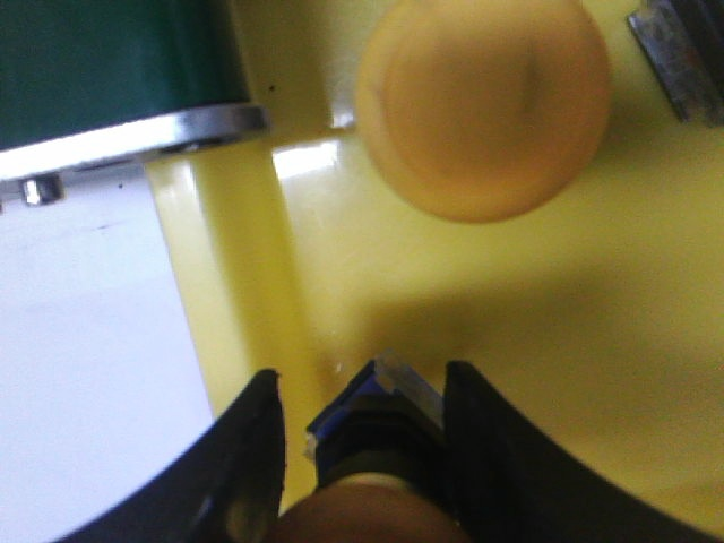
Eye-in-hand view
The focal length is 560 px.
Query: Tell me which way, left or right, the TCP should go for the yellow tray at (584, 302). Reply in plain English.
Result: Confirmed: right.
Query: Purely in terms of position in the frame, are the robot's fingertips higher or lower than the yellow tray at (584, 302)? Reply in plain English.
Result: In the frame, the robot's fingertips appear lower than the yellow tray at (584, 302).
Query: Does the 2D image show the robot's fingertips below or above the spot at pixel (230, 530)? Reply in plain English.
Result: The robot's fingertips appear above the spot at pixel (230, 530) in the 2D image.
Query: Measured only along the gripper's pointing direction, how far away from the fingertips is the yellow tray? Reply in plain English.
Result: Around 0.055 metres to go.
